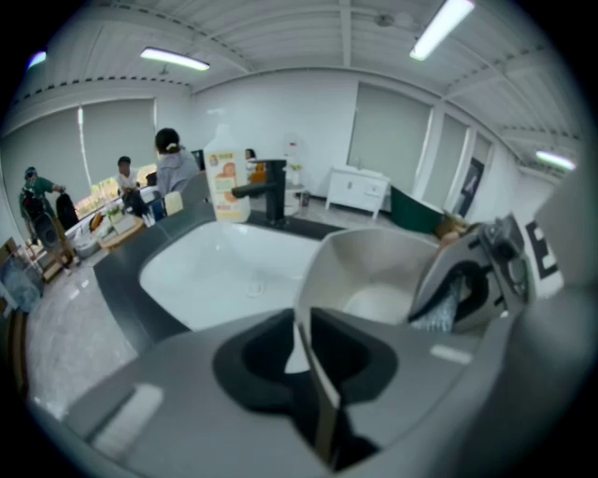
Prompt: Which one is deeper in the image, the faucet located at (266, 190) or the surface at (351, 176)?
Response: surface at (351, 176)

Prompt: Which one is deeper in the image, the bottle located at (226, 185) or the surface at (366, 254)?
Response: bottle located at (226, 185)

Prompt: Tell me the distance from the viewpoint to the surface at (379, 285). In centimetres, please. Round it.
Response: 24

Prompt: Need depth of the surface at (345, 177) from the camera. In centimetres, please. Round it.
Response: 221

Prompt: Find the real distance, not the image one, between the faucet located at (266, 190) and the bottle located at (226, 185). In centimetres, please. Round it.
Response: 11

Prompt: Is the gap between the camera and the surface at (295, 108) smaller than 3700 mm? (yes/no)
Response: yes

